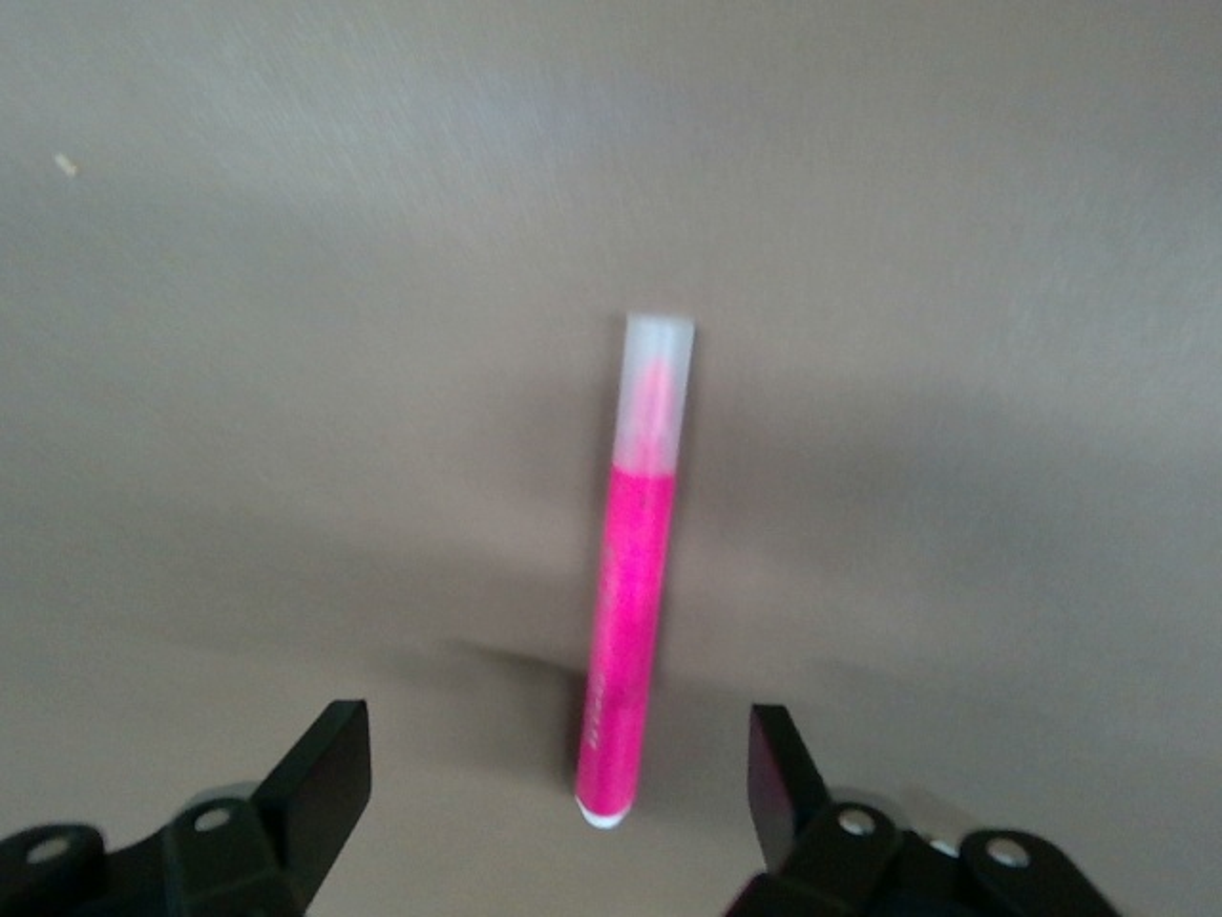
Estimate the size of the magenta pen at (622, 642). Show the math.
Real span ≈ 13.3 cm
Endpoints: (601, 825), (661, 315)
Span in pixels = √((661 − 601)² + (825 − 315)²) = 514 px
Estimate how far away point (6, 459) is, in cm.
19.1
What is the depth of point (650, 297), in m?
0.175
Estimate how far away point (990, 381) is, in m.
0.176
